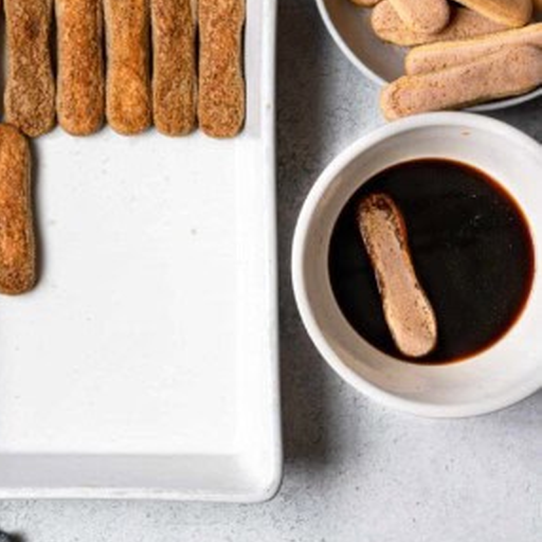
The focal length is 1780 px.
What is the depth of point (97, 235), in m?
1.10
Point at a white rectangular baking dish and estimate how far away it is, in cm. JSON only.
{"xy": [107, 268], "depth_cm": 110.2}
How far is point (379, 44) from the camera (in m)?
1.09
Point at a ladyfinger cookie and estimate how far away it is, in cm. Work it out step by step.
Position in the image: (8, 211)
Edge pixels: (4, 124), (14, 294)
Apparent size = √((14 − 4)² + (294 − 124)²) = 170 px
Physical size ≈ 10.5 cm
Distance = focal length × physical size / apparent size = 1780 × 10.5 / 170 = 109.9 cm
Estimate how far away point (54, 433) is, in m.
1.10
